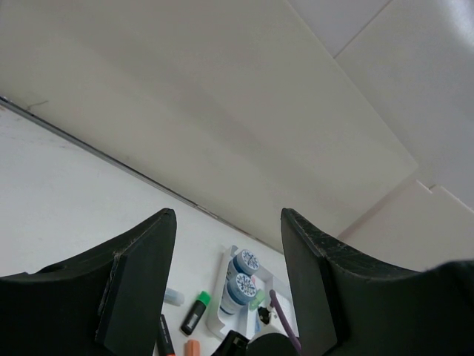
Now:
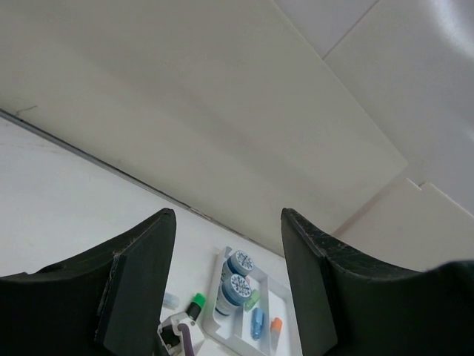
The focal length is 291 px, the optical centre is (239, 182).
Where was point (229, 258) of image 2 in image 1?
[235, 257]
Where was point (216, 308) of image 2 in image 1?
[221, 306]
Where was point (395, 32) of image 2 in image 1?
[408, 31]
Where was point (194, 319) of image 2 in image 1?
[198, 317]
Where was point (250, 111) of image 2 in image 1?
[259, 110]
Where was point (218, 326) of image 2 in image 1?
[223, 325]
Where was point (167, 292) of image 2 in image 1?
[172, 290]
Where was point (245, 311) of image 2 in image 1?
[250, 311]
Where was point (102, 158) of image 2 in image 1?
[111, 154]
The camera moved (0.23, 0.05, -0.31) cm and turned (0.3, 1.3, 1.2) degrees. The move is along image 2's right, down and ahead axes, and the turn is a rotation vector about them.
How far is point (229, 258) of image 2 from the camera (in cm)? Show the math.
In image 1: (235, 257)
Lens distortion: small
Corrected for the turn = (235, 257) rotated by (-0.3, -1.3, -1.2) degrees = (230, 259)
Parallax in x = 230 - 229 = 1 px, too small to triangulate
Depth by eye ≈ 73.3 cm
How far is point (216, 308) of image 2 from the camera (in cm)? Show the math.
In image 1: (221, 306)
Lens distortion: small
Corrected for the turn = (221, 306) rotated by (-0.3, -1.3, -1.2) degrees = (217, 308)
Parallax in x = 217 - 216 = 1 px, too small to triangulate
Depth by eye ≈ 63.8 cm
